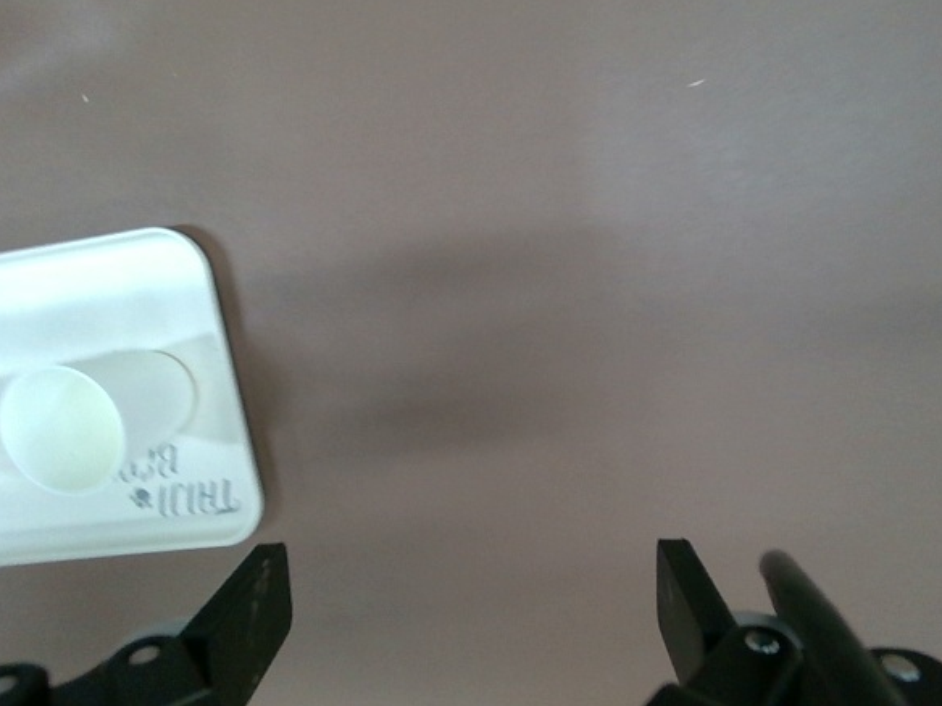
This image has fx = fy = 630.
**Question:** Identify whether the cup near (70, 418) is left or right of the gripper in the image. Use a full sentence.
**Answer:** To grasp the cup near (70, 418), the jaws have to slide left.

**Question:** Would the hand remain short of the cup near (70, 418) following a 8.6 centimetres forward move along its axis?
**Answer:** Yes.

